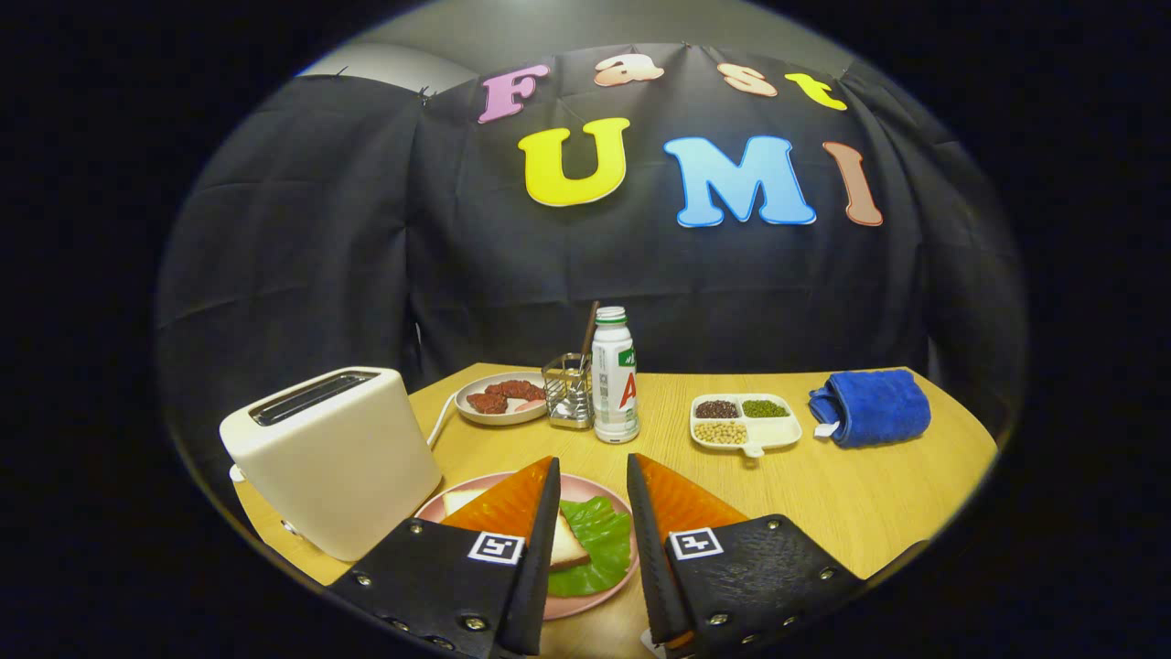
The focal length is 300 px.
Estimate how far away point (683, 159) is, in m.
0.596
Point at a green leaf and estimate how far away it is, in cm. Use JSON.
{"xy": [597, 542], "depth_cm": 20.5}
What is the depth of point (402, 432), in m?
0.248
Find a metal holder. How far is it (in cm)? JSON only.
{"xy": [568, 392], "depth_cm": 46.6}
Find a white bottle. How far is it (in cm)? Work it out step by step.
Position in the image: (614, 375)
Edge pixels: (591, 375), (635, 373)
Size in the image = sqrt((635 - 591)^2 + (375 - 373)^2) = 44 px
Physical size: about 5.9 cm
Distance = focal length * physical size / size in the image = 300 * 5.9 / 44 = 40.2 cm
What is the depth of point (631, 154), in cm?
62.2
